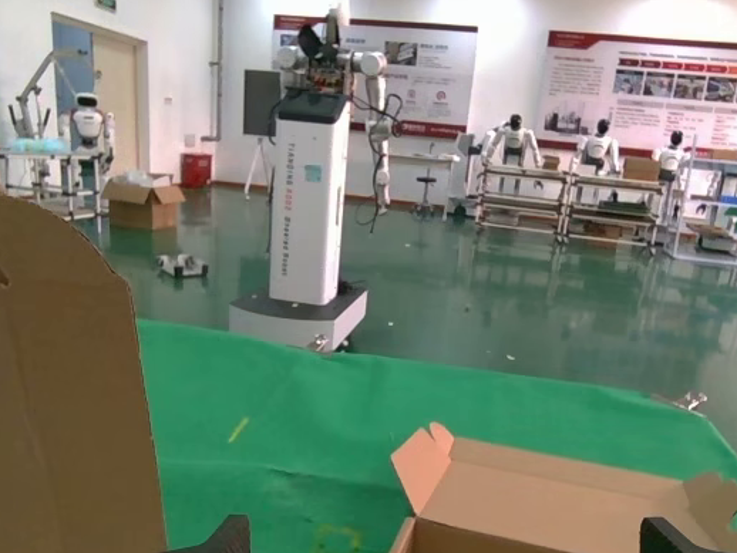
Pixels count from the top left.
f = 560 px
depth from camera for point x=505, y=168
roughly 6.2 meters
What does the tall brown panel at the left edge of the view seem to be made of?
Brown cardboard
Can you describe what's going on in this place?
This looks like a robotics lab or workshop with a shiny green floor and several robots standing around the room. In the foreground there is a table covered in green fabric with open cardboard packaging on it. Large posters with red borders hang on the far wall.
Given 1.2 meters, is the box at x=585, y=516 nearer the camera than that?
yep
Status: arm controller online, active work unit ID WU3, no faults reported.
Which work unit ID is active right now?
WU3
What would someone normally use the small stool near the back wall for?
It is normally used for sitting on.
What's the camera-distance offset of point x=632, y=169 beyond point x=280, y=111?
roughly 3.4 meters
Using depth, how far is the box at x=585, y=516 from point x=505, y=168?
roughly 6.0 meters
